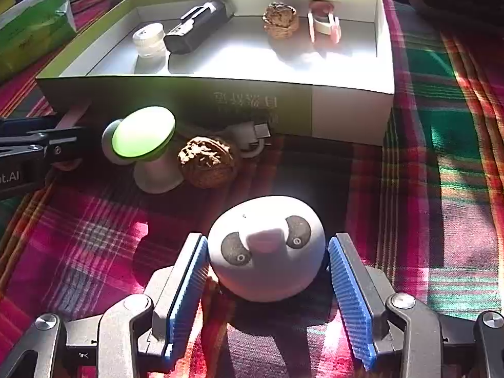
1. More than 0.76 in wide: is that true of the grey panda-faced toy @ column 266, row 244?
Yep.
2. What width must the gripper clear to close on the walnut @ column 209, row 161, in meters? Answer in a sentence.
In reality, the walnut @ column 209, row 161 is 0.027 m wide.
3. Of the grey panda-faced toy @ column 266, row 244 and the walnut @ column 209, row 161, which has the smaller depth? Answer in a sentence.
Weighing the grey panda-faced toy @ column 266, row 244 against the walnut @ column 209, row 161 for camera distance, the nearer is the grey panda-faced toy.
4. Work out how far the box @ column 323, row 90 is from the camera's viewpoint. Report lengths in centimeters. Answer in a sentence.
Measured from the camera, the box @ column 323, row 90 is 13.8 cm away.
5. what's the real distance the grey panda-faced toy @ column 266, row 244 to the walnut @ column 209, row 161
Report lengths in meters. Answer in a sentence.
The real-world distance between the grey panda-faced toy @ column 266, row 244 and the walnut @ column 209, row 161 is approximately 0.047 m.
